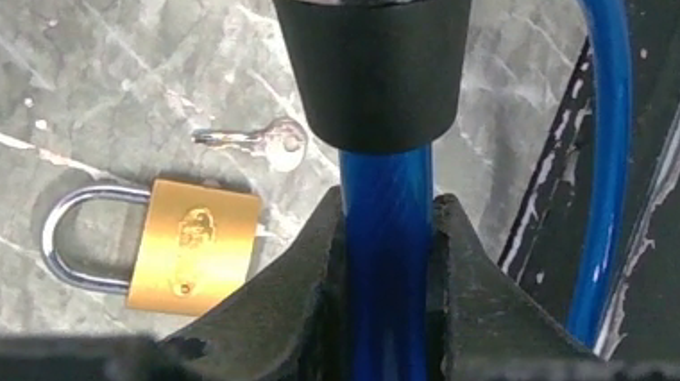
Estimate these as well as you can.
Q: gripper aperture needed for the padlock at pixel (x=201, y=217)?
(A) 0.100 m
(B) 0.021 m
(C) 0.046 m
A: (C)
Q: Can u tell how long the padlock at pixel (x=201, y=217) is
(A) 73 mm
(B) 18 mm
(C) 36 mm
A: (A)
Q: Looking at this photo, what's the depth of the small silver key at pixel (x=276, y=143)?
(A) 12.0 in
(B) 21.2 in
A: (A)
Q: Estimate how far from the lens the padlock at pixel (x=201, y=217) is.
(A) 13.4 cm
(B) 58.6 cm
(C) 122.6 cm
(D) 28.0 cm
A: (D)
